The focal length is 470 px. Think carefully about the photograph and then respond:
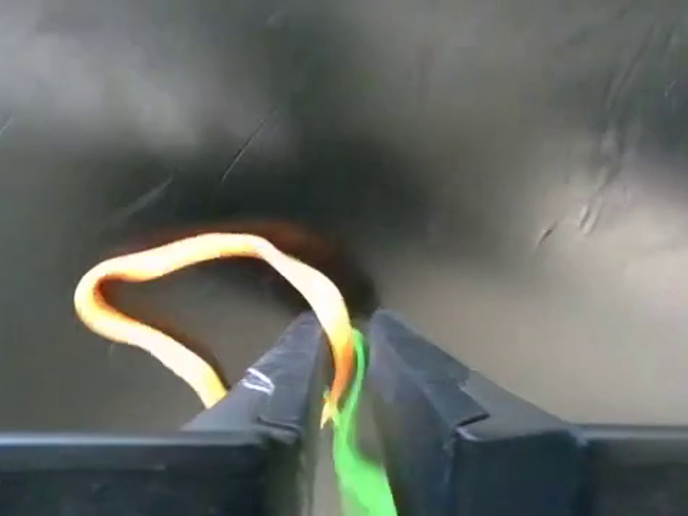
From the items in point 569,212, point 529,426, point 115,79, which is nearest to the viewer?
point 529,426

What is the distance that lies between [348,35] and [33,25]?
66 mm

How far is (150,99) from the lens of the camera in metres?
0.100

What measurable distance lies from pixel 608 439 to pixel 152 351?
0.102 metres

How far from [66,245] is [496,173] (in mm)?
105

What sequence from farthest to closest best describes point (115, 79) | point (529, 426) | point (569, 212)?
point (569, 212)
point (115, 79)
point (529, 426)

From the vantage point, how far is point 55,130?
3.93 inches

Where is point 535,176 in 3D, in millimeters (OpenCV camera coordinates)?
(45, -19, 114)

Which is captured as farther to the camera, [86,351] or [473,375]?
[86,351]

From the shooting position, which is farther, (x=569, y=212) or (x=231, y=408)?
(x=569, y=212)

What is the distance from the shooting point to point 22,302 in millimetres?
114

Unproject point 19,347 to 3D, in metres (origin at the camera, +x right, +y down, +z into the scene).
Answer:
(-0.087, 0.024, 0.119)

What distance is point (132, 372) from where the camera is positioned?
0.122m

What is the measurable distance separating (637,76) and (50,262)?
14.4cm

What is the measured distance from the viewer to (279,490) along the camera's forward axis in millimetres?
38

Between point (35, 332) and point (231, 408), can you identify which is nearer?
point (231, 408)

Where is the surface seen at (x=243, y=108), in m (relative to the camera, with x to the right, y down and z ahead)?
(-0.022, -0.033, 0.102)

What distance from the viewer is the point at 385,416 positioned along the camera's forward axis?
0.296 feet

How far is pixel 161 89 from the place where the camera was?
0.325ft

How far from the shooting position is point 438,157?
0.110 metres

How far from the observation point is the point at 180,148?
0.342 ft

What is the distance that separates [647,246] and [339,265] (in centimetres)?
7.9

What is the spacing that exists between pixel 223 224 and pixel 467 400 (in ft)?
0.229
